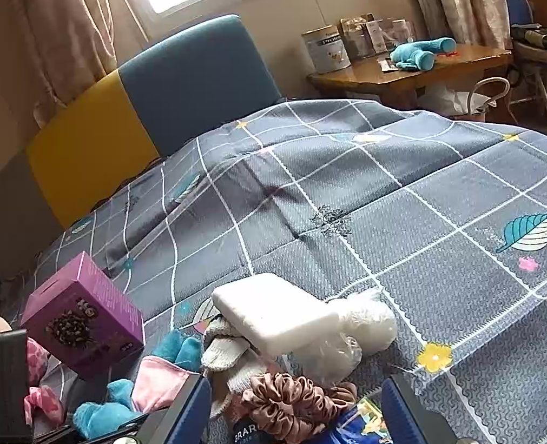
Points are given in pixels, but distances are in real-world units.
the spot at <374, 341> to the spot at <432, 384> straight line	2 inches
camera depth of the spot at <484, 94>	33 inches
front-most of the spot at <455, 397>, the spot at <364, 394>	the spot at <455, 397>
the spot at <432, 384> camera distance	7 inches
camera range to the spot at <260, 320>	8 inches
